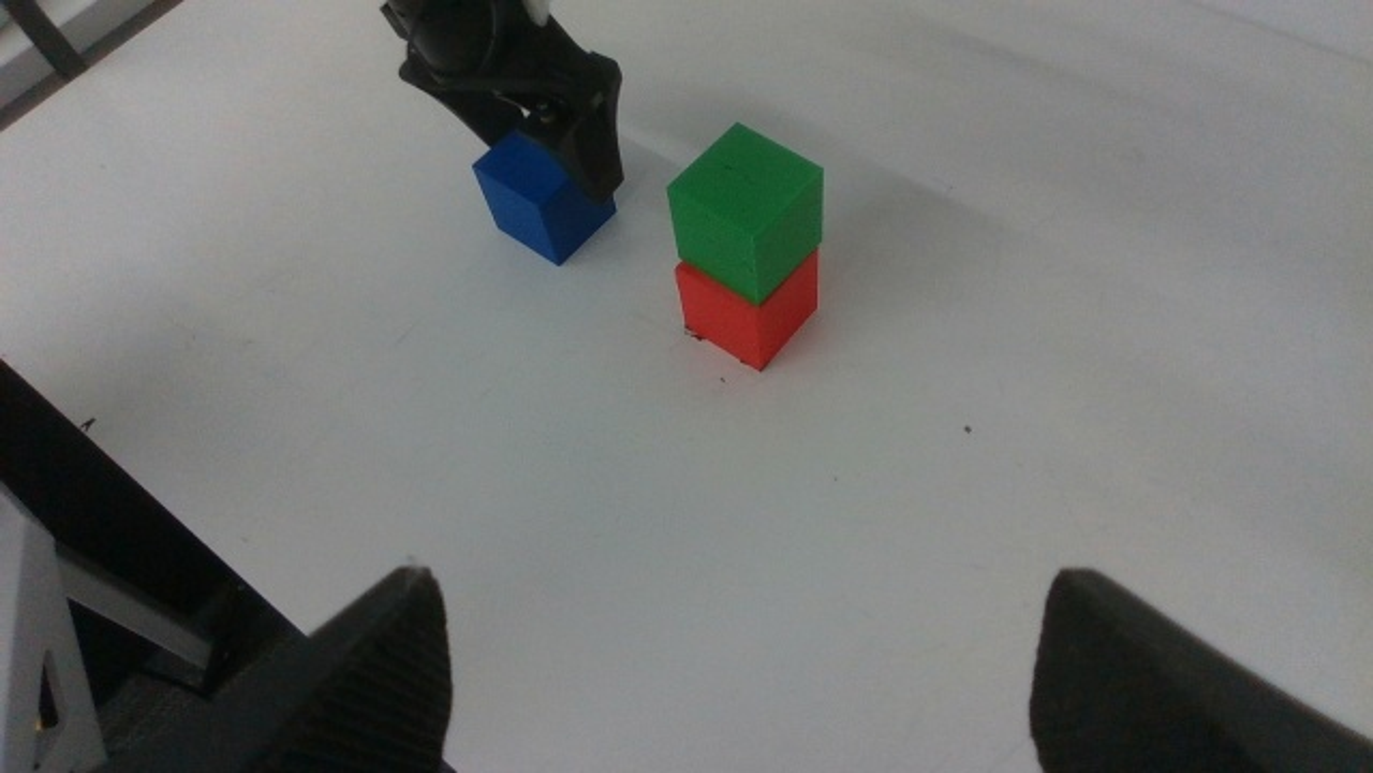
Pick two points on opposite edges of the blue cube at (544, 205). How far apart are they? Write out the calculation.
Actual span ≈ 7.0 cm
Edge pixels: (481, 159), (589, 237)
Span in the image = √((589 - 481)² + (237 - 159)²) = 133 px
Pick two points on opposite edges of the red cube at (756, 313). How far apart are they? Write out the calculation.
Actual span ≈ 6.6 cm
Edge pixels: (686, 319), (816, 308)
Span in the image = √((816 - 686)² + (319 - 308)²) = 130 px
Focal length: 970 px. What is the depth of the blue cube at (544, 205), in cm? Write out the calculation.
Depth = focal length · actual span / span in the image = 970 · 7.0 / 133 = 51.1 cm
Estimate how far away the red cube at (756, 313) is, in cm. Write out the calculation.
Depth = focal length · actual span / span in the image = 970 · 6.6 / 130 = 49.2 cm
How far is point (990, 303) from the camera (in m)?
0.498
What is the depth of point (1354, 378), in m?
0.460
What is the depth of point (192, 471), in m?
0.478
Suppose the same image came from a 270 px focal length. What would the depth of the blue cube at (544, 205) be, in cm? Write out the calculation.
Depth = focal length · actual span / span in the image = 270 · 7.0 / 133 = 14.2 cm
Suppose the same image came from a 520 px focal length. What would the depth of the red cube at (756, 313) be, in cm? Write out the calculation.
Depth = focal length · actual span / span in the image = 520 · 6.6 / 130 = 26.4 cm
